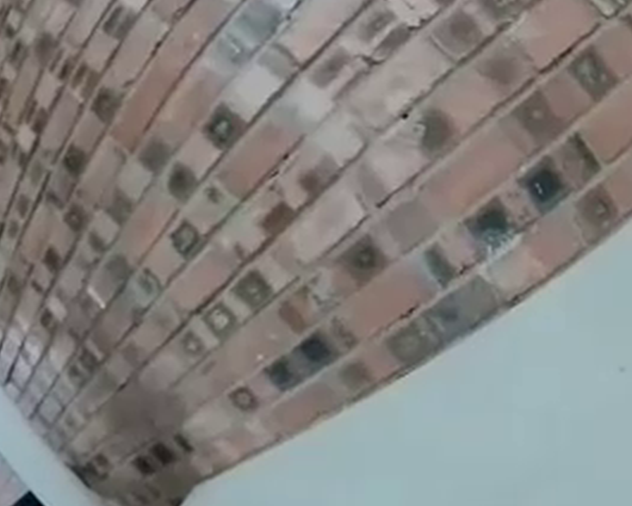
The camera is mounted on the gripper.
I'd like the distance from the camera to the spot at pixel x=84, y=75. I need it in cm. A rough figure will do. Format: JSON
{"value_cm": 59}
In this image, which is closer: the spot at pixel x=494, y=91 or the spot at pixel x=20, y=60? Format: JSON
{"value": "spot at pixel x=494, y=91"}
what depth is the spot at pixel x=399, y=490 at
I need it in cm. A rough figure will do. Format: JSON
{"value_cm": 32}
Not the pixel distance, the real one: how far is the spot at pixel x=84, y=75 from the spot at pixel x=237, y=454, in cm? A rough figure will do. Format: JSON
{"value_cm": 81}
How far away does the spot at pixel x=151, y=130 sit from the point where this was shot, in cm? A rough figure will do. Format: JSON
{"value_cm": 58}
What's the range from the camera to the spot at pixel x=237, y=454, in cm? A rough figure will do. Format: JSON
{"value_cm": 65}
